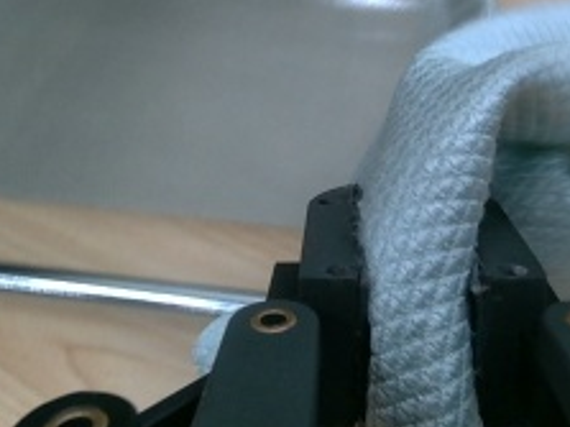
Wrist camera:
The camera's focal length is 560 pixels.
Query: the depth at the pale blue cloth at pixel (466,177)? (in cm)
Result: About 8.2 cm.
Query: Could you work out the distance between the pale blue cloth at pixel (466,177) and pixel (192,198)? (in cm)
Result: My estimate is 11.6 cm.
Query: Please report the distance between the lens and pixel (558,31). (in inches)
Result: Roughly 3.6 in.
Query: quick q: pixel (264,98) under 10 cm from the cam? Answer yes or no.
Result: No.
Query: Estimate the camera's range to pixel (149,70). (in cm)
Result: Estimated at 22.6 cm.
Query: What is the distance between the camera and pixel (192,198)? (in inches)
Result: 7.2 in.
